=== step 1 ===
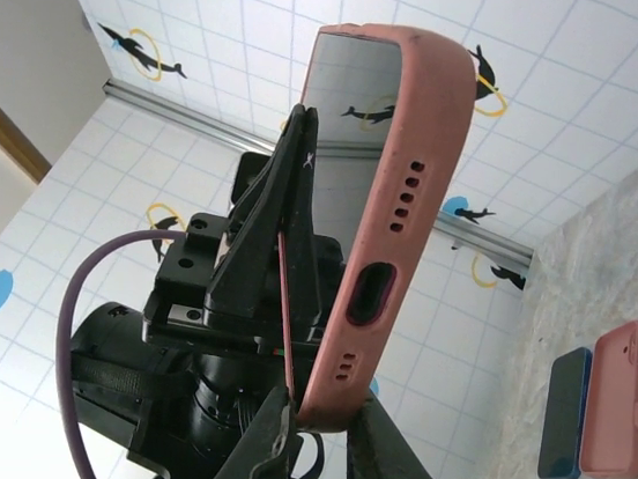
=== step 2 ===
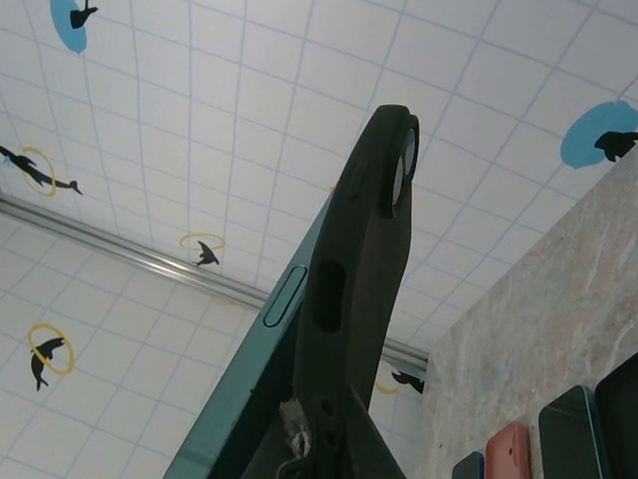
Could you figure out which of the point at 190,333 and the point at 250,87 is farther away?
The point at 190,333
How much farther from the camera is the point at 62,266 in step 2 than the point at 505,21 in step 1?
36.6 centimeters
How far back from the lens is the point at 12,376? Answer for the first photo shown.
About 76.0 centimeters
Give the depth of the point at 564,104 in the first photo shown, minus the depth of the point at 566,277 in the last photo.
8.0 centimeters
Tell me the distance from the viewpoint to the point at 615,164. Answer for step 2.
About 49.0 centimeters
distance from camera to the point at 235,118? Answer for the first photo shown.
About 91.8 centimeters
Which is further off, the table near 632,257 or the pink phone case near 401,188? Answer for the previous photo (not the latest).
The table
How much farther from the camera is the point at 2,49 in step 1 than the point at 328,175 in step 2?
111.9 centimeters
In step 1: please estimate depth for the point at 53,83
About 204.0 centimeters
